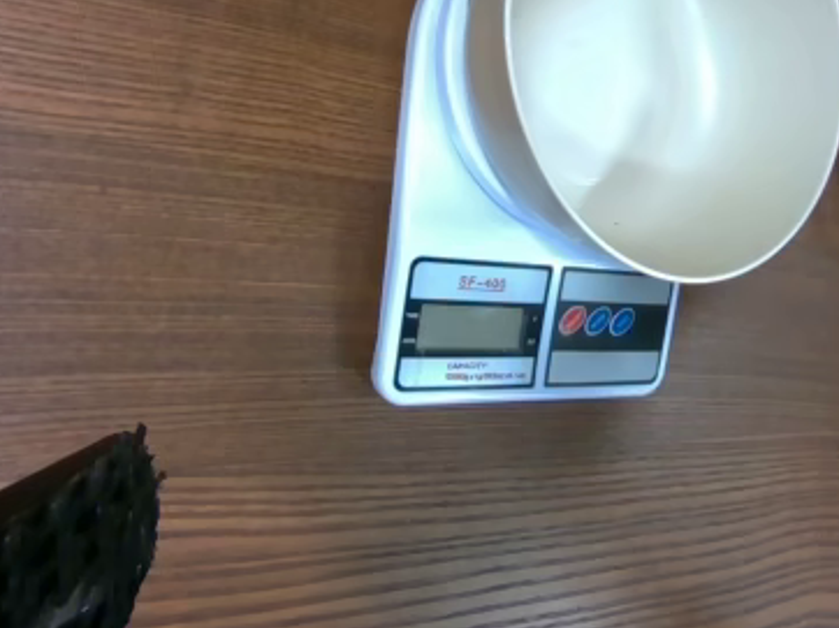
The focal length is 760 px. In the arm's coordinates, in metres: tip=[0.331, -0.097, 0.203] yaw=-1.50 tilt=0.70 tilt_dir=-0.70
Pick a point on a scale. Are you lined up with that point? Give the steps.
Scale: pixel (524, 320)
Going straight down, the gripper lands at: (225, 315)
Offset right in the picture ≈ 0.121 m
Offset up in the picture ≈ -0.007 m
Picture right, in the arm's axes = (cos(yaw), sin(yaw)) = (cos(-1.50), sin(-1.50)) = (0.071, -0.997)
Picture up, in the arm's axes = (-sin(yaw), cos(yaw)) = (0.997, 0.071)
Move = offset right × picture right + offset up × picture up = 0.121 × (0.071, -0.997) + (-0.007) × (0.997, 0.071) = (0.002, -0.121) m
Target = tip + move = (0.331, -0.097) + (0.002, -0.121) = (0.333, -0.218) m
Length of the move = √(0.002² + (-0.121)²) = 0.121 m
Lined up (within 0.02 m)? 0.121 ≥ 0.02, so no
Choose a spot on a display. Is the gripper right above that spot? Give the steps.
Display: pixel (457, 327)
Going straight down, the gripper lands at: (225, 315)
Offset right in the picture ≈ 0.089 m
Offset up in the picture ≈ -0.007 m
Picture right, in the arm's axes = (cos(yaw), sin(yaw)) = (cos(-1.50), sin(-1.50)) = (0.071, -0.997)
Picture up, in the arm's axes = (-sin(yaw), cos(yaw)) = (0.997, 0.071)
Move = offset right × picture right + offset up × picture up = 0.089 × (0.071, -0.997) + (-0.007) × (0.997, 0.071) = (-0.001, -0.089) m
Target = tip + move = (0.331, -0.097) + (-0.001, -0.089) = (0.330, -0.186) m
Length of the move = √((-0.001)² + (-0.089)²) = 0.089 m
Lined up (within 0.02 m)? 0.089 ≥ 0.02, so no
